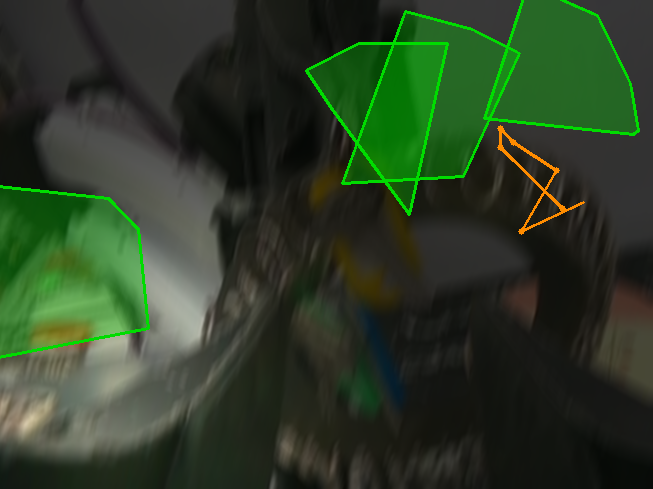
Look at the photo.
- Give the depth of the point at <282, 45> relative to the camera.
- Estimated at 23.9 cm.
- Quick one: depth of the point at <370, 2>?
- Roughly 25.5 cm.
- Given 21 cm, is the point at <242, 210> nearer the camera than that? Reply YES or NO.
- NO.
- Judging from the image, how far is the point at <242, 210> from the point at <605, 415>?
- Looks like 20.0 cm.
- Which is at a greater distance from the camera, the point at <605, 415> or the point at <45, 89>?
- That would be the point at <45, 89>.
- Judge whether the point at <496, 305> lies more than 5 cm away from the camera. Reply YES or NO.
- YES.
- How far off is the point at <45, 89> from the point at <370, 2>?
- Best guess: 60.9 cm.
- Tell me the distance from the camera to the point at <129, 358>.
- About 86.0 cm.
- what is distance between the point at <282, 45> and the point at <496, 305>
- Close to 15.1 cm.
